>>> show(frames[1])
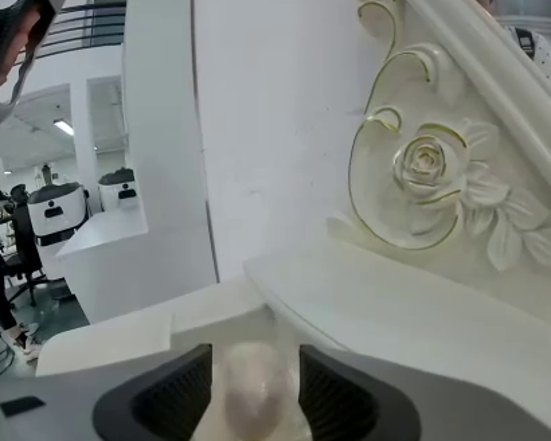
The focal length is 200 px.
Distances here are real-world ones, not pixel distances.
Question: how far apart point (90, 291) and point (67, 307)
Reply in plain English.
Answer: The segment joining point (90, 291) and point (67, 307) has a length of 145.0 cm.

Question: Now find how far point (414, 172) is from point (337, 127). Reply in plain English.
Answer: The distance of point (337, 127) from point (414, 172) is about 15.2 cm.

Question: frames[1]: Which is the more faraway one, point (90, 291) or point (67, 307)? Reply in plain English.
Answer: Between point (90, 291) and point (67, 307), the one lying at greater depth is point (67, 307).

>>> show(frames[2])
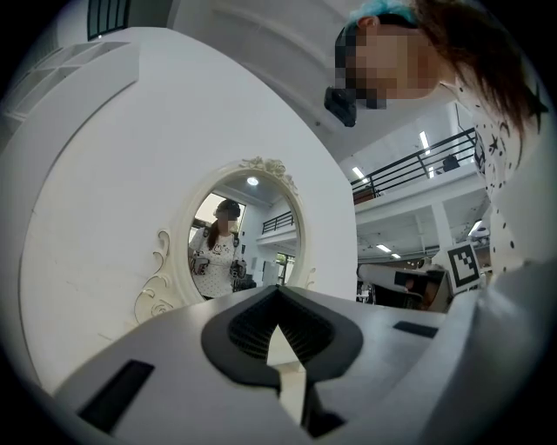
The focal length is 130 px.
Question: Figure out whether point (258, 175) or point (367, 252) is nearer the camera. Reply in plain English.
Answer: Of point (367, 252) and point (258, 175), the shallower in depth is point (258, 175).

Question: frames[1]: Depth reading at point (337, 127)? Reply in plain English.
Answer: Measured from the camera, point (337, 127) is 27.5 cm away.

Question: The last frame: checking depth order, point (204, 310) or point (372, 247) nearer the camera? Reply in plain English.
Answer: Depth-wise, of point (204, 310) and point (372, 247), the nearer is point (204, 310).

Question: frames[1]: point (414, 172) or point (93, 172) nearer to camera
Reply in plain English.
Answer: In the comparison between point (414, 172) and point (93, 172), the closer to the camera is point (414, 172).

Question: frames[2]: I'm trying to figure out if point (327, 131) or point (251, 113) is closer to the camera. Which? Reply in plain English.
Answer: Point (327, 131) and point (251, 113) differ in depth, and the closer of them is point (251, 113).

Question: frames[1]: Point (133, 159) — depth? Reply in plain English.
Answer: From where the picture was taken, point (133, 159) is about 59.5 cm away.

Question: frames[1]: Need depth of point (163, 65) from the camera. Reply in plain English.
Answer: Relative to the camera, point (163, 65) sits at a depth of 58.7 cm.

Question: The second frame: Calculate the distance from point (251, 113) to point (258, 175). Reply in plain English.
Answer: Measured in 3D, the distance from point (251, 113) to point (258, 175) is 45.1 cm.

